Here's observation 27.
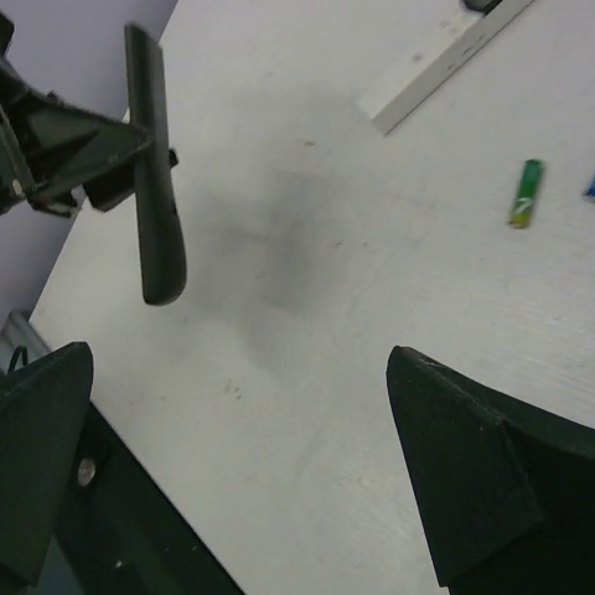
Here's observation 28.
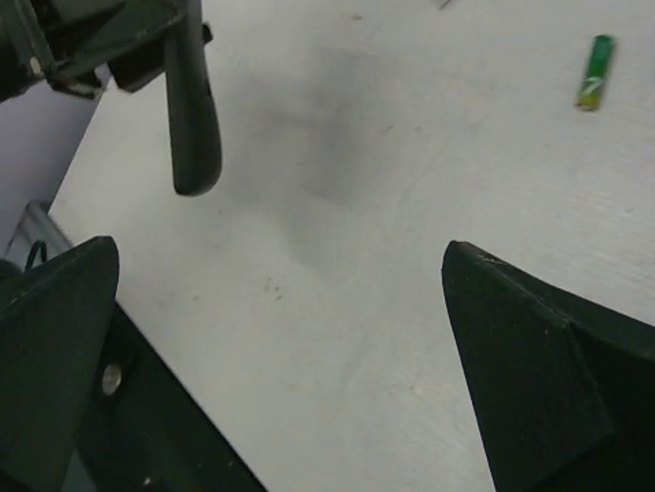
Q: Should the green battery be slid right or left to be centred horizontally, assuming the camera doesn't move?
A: left
